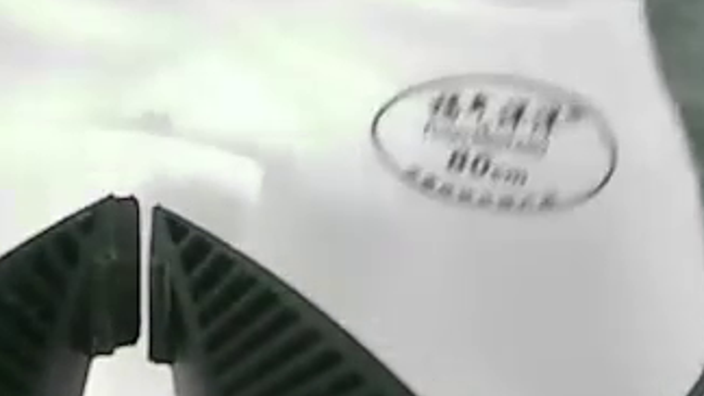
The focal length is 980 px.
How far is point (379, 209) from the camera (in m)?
0.149
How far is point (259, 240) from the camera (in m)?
0.150
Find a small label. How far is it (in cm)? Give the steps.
Position in the image: (481, 142)
Endpoints: (374, 144), (616, 144)
Span in pixels = 616 - 374 = 242 px
Actual span ≈ 3.5 cm
Depth = focal length × actual span / span in pixels = 980 × 3.5 / 242 = 14.2 cm
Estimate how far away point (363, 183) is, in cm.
14.8
